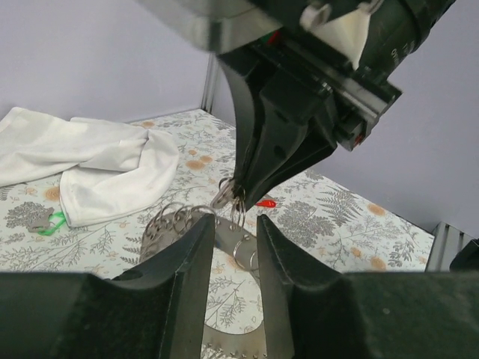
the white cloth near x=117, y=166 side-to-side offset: 9 inches left
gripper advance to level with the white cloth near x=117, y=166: 11 inches
